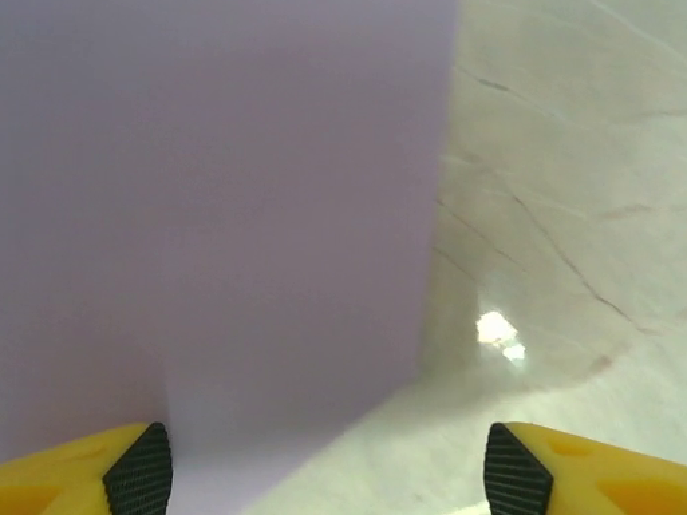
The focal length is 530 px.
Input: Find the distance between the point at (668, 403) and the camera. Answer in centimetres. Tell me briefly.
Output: From the lens, the point at (668, 403) is about 12 centimetres away.
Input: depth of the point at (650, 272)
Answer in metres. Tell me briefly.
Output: Looking through the camera, the point at (650, 272) is about 0.11 metres away.
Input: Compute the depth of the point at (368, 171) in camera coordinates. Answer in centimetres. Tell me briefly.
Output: From where the picture was taken, the point at (368, 171) is about 9 centimetres away.
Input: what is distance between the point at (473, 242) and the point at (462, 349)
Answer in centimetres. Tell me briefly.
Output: The distance from the point at (473, 242) to the point at (462, 349) is 2 centimetres.
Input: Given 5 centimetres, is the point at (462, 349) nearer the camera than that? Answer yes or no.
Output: No
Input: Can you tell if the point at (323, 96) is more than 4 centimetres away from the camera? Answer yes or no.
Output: Yes
